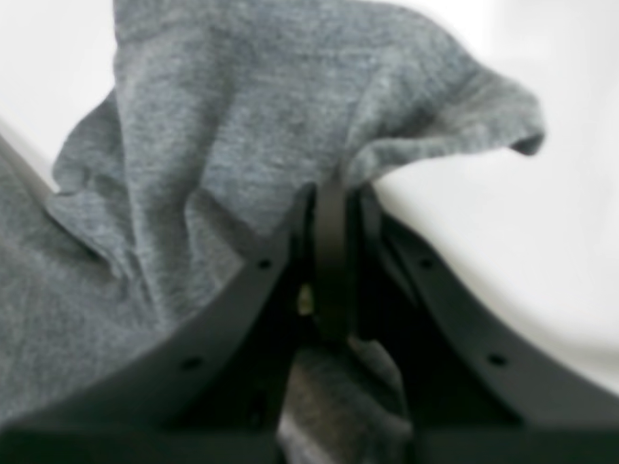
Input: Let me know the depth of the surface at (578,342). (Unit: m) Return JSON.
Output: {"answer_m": 0.108}
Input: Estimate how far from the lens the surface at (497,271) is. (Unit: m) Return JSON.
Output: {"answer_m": 0.118}
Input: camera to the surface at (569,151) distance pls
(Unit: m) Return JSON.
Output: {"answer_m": 0.112}
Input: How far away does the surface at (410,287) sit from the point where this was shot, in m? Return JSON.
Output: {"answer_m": 0.077}
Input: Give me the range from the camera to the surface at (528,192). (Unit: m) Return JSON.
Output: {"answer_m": 0.116}
